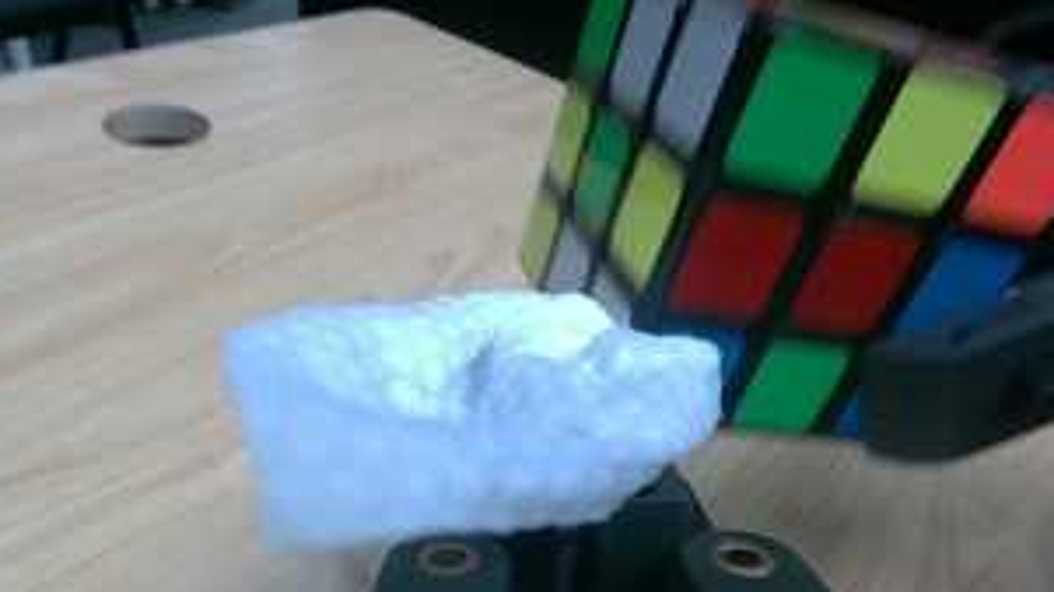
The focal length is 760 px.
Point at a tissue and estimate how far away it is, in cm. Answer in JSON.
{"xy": [474, 408], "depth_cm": 9.2}
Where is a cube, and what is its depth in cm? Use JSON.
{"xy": [807, 183], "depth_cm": 9.5}
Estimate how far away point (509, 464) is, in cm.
7.9
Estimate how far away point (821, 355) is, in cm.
11.1
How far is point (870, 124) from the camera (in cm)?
9.0
